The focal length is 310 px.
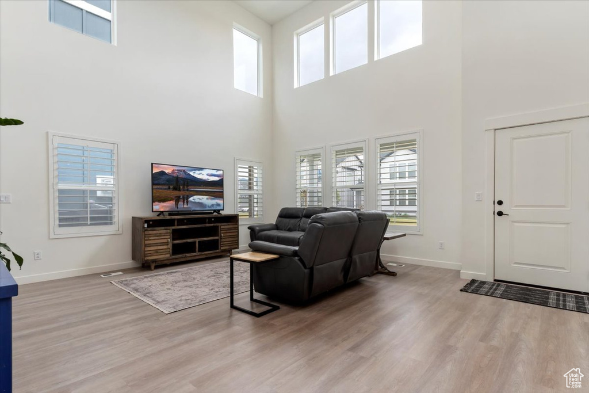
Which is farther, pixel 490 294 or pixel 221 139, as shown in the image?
pixel 221 139

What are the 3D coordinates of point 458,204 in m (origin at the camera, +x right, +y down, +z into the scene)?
(2.59, 0.13, 4.85)

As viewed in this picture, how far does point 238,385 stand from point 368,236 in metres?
2.45

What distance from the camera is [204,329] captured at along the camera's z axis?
2635 mm

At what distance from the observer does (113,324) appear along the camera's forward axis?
2.77m

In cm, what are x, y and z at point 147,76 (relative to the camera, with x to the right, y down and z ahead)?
(-264, -216, 549)

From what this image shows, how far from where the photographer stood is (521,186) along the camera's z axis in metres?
3.89

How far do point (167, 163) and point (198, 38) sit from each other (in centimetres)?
267

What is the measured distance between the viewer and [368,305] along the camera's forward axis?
3219 mm

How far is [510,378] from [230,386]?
172cm

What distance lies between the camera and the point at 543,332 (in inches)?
99.7

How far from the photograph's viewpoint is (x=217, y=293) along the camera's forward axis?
366 centimetres

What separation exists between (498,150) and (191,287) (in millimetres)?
4404

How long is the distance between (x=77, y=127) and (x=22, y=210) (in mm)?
1390

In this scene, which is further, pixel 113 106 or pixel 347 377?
pixel 113 106

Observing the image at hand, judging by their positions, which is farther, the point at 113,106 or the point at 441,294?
the point at 113,106

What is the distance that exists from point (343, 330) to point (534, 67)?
13.0ft

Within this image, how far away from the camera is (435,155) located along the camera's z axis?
5.06 m

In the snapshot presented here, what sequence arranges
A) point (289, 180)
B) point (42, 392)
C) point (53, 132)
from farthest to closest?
point (289, 180)
point (53, 132)
point (42, 392)

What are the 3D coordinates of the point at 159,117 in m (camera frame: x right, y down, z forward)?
(-2.50, -1.46, 5.64)

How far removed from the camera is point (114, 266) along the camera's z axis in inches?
197

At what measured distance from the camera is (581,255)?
11.5ft

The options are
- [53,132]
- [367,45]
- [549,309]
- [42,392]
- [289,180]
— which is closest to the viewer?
[42,392]
